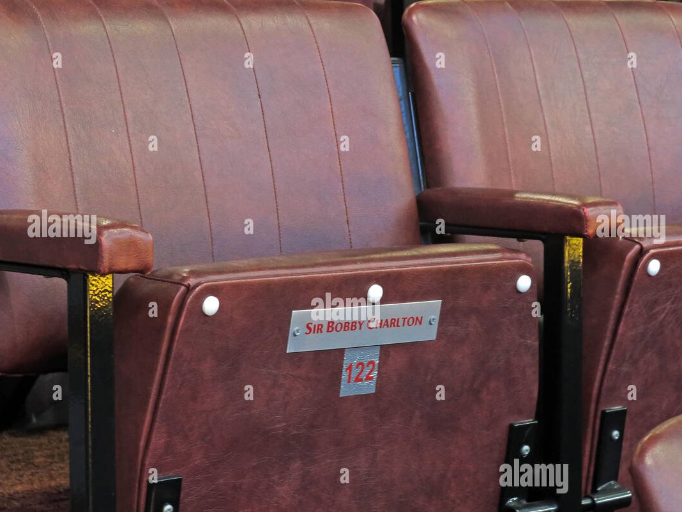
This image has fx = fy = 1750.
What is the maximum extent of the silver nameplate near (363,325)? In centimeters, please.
16.1 cm
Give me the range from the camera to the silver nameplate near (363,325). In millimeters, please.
1859 mm
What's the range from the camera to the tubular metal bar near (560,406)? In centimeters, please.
205.8 cm
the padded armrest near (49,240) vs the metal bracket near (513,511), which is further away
the metal bracket
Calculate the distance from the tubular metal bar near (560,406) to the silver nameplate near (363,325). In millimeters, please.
321 mm
